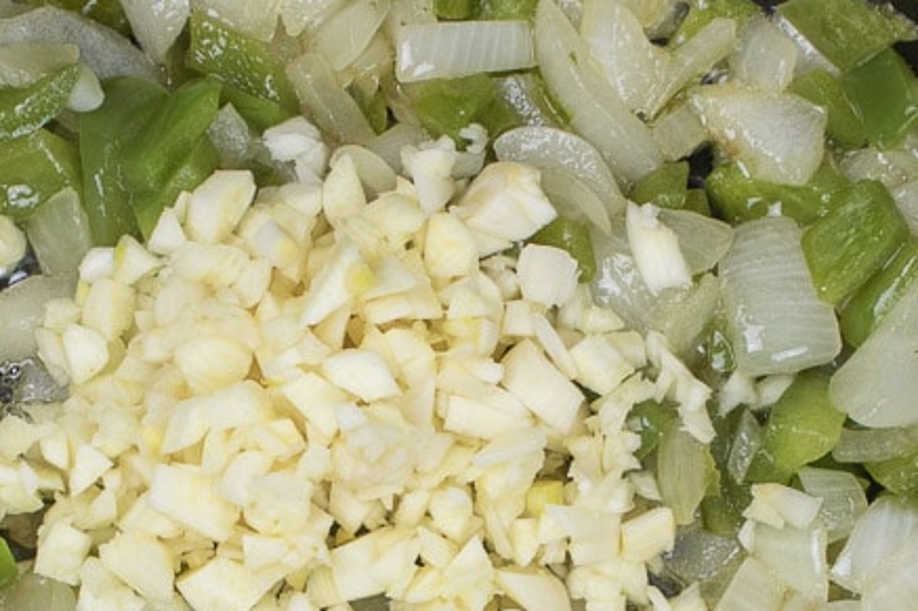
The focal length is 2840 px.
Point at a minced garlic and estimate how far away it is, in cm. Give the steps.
Location: (362, 450)
Endpoints: (45, 360), (673, 525)
Apparent size = sqrt((673 - 45)^2 + (525 - 360)^2) = 649 px
Physical size ≈ 7.1 cm
Distance from the camera = focal length * physical size / apparent size = 2840 * 7.1 / 649 = 31.1 cm
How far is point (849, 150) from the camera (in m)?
0.33
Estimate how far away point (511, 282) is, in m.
0.32
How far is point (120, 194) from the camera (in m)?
0.32
